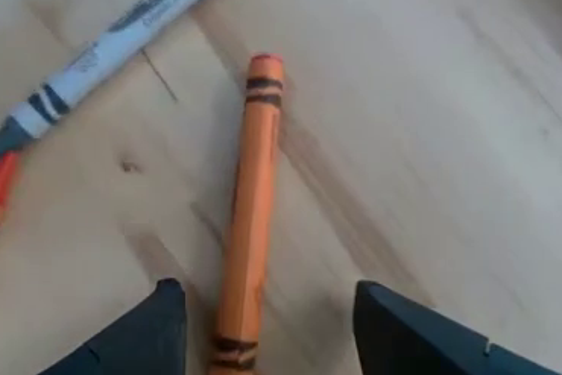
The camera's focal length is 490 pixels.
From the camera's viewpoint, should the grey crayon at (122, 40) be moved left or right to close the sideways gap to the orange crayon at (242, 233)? right
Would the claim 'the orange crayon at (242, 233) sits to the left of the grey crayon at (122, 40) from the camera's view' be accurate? no
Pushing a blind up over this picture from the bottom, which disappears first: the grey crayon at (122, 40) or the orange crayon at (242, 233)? the orange crayon
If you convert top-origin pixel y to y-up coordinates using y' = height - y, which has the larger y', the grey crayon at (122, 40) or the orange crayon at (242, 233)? the grey crayon
